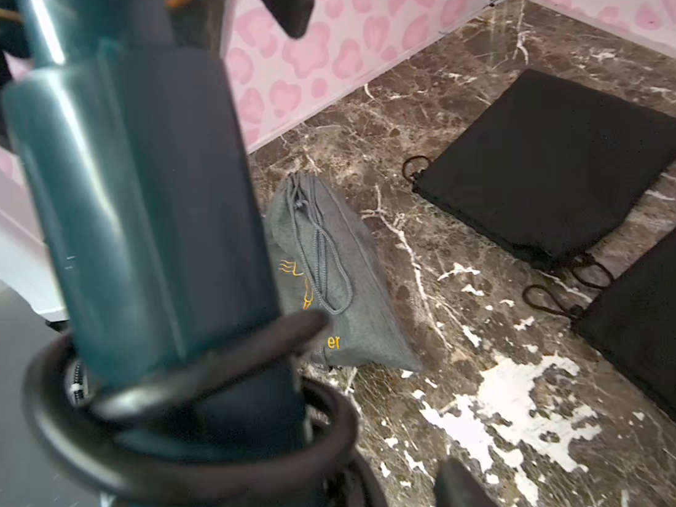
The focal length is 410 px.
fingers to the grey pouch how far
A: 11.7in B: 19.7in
A

